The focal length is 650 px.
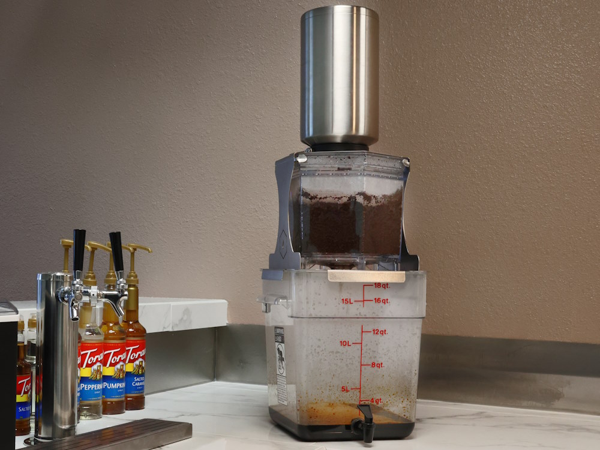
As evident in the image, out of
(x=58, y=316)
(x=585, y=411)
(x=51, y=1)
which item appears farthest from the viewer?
(x=51, y=1)

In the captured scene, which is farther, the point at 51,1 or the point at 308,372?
the point at 51,1

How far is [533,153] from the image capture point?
54.1 inches

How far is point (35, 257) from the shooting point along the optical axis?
6.58 feet

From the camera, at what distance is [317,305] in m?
1.06

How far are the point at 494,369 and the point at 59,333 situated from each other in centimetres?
88

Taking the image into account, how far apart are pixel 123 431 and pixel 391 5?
1.10 m

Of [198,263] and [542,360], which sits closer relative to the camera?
[542,360]

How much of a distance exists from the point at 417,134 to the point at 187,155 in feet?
2.12

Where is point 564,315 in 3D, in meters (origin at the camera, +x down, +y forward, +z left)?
(0.19, 1.33, -0.55)

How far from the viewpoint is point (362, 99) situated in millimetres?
1212

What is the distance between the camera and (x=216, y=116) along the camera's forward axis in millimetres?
1731

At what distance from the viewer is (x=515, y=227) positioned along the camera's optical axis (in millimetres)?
1383

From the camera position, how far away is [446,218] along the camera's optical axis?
144 centimetres

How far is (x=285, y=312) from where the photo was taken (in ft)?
3.60

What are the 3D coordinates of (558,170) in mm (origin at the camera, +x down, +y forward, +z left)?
(-114, 1351, -540)

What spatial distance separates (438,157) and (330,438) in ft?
2.26

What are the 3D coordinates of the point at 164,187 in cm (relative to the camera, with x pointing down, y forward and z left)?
(-10, 179, 37)

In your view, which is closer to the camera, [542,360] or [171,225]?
[542,360]

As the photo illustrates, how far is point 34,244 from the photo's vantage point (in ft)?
6.59

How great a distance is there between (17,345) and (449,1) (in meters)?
1.14

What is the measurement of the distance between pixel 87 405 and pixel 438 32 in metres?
1.08

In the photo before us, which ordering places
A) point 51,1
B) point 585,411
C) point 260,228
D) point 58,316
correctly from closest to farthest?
point 58,316
point 585,411
point 260,228
point 51,1
